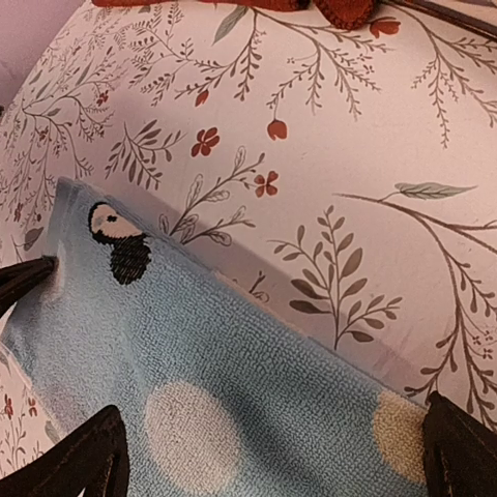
### If someone wants to set a spoon beside the floral table covering located at (x=390, y=178) on the side opposite the gripper, which side, left or right, in the camera's view should they use?
right

### If the floral table covering located at (x=390, y=178) is the target, which direction of camera turn would worsen the aim, left or right?
left

